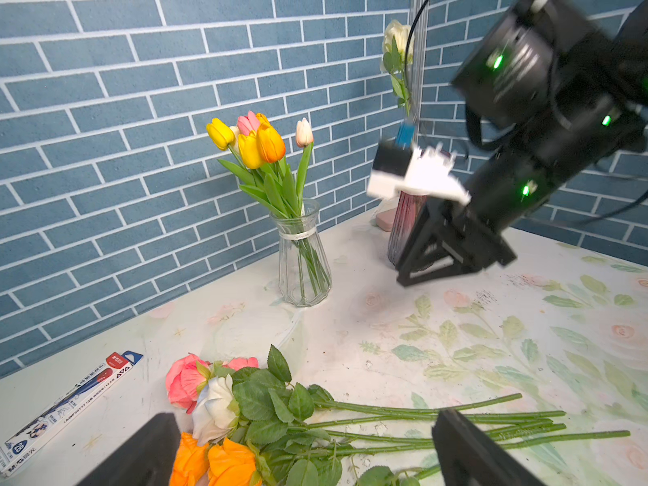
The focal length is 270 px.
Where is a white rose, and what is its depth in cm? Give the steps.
Pixel: (215, 419)
Edges: (192, 414), (236, 407)
Span in the image = sqrt((236 - 192)**2 + (414 - 407)**2) = 45 px
Physical span ~ 5.0 cm
Depth = focal length * physical span / span in the image = 270 * 5.0 / 45 = 30.0 cm
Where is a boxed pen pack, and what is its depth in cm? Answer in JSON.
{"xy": [15, 451], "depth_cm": 37.2}
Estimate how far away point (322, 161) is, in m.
0.745
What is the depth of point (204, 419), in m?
0.315
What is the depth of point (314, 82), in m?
0.648
